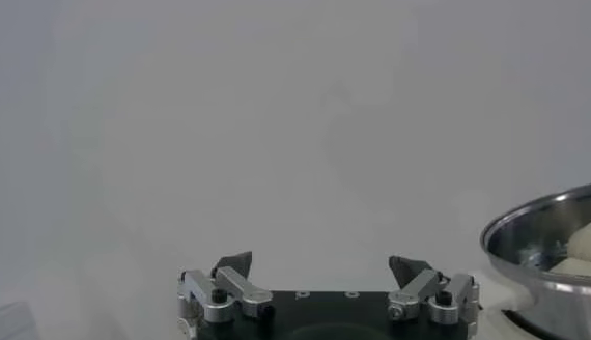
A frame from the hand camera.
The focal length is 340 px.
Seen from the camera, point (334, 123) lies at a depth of 64.1 cm.
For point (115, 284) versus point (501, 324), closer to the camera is point (501, 324).
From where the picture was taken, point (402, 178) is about 63.8 cm away.
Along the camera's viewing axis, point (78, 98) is 67.0 cm out.
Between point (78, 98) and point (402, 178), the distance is 64.3 cm.
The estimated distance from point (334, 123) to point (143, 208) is 40.5 cm.
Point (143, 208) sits 67.1 cm from the camera.
